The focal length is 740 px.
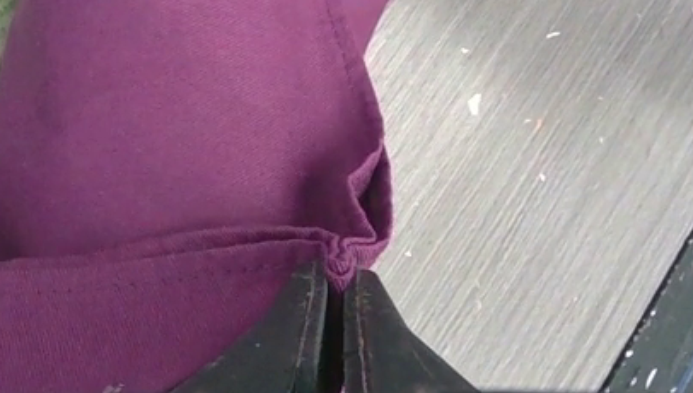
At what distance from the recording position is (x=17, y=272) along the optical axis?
0.510 ft

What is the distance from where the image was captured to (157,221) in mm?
162

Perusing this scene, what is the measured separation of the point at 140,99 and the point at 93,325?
0.164 feet

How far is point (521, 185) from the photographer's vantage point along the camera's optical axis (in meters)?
0.396

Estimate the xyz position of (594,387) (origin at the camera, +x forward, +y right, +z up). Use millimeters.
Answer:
(446, 150, -115)

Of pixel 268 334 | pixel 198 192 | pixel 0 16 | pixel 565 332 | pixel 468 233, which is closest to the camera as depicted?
pixel 268 334

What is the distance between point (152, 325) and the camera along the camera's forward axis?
15.0cm

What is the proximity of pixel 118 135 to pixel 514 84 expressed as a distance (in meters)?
0.265

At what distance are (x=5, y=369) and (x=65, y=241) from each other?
0.030 meters

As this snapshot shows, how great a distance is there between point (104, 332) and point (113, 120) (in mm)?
47

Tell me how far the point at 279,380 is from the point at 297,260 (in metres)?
0.063

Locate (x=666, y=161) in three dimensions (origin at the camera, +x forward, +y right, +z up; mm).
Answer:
(457, 199, 22)

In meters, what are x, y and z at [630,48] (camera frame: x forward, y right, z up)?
(0.428, 0.166, 0.086)

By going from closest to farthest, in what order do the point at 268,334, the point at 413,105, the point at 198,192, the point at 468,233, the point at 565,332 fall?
the point at 268,334
the point at 198,192
the point at 413,105
the point at 468,233
the point at 565,332

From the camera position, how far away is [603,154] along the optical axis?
0.427 meters

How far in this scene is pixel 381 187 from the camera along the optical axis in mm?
165

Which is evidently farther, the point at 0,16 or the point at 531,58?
the point at 531,58

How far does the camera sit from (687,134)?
464 mm

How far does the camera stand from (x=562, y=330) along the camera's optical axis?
0.426 meters

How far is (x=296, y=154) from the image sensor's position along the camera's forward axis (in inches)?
6.58

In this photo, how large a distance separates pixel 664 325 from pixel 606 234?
8.7 cm

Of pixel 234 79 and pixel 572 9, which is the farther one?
pixel 572 9

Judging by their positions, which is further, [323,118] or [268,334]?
[323,118]
